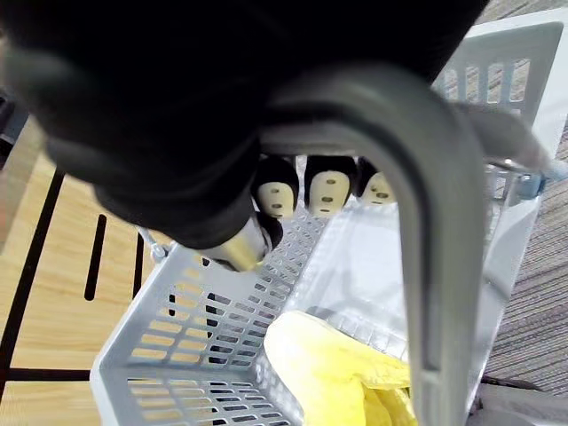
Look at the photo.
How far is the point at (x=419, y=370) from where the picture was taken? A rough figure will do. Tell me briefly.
3 in or so.
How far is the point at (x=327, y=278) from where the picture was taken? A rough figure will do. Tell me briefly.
15 in or so.
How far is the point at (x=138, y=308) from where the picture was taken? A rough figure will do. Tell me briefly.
10 in or so.
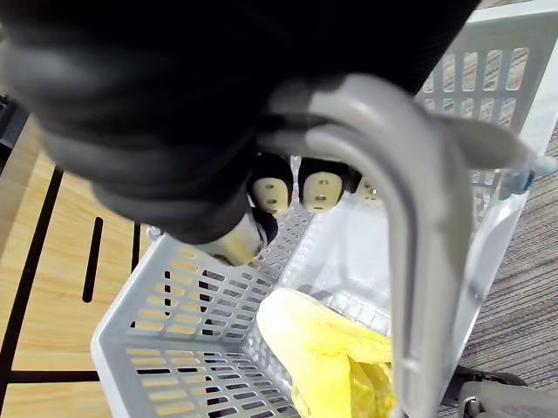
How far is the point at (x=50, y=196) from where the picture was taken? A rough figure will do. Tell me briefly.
22 in or so.
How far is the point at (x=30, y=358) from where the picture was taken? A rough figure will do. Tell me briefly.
16 in or so.
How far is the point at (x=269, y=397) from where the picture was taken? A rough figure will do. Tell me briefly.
12 in or so.
